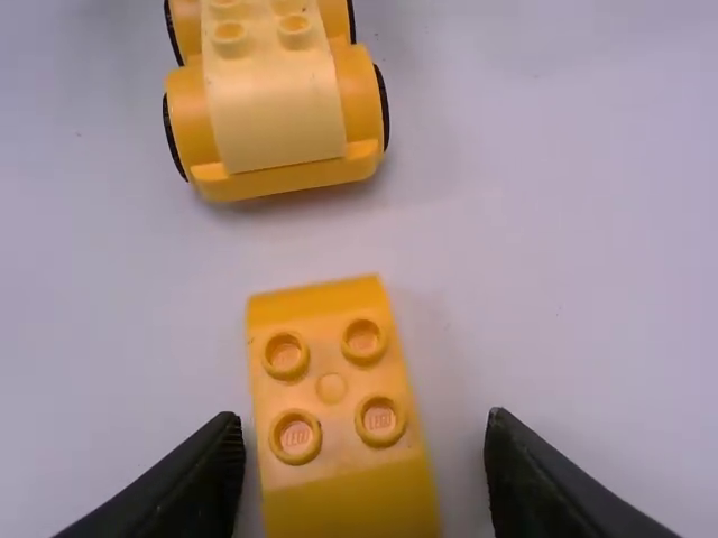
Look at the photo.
Query: Quick one: the orange-yellow block seen at 331,388 or the spot at pixel 377,229, which is farther out from the camera?
Result: The spot at pixel 377,229
Query: how far between the spot at pixel 129,91 and the orange-yellow block seen at 331,388
Result: 14.1 cm
Query: Let me know the depth of the spot at pixel 129,91.
Result: 16.1 cm
Query: camera to the spot at pixel 77,350 distance pls
Result: 11.3 cm
Query: how far away is the spot at pixel 536,77 from the camera in this shot
Result: 16.6 cm
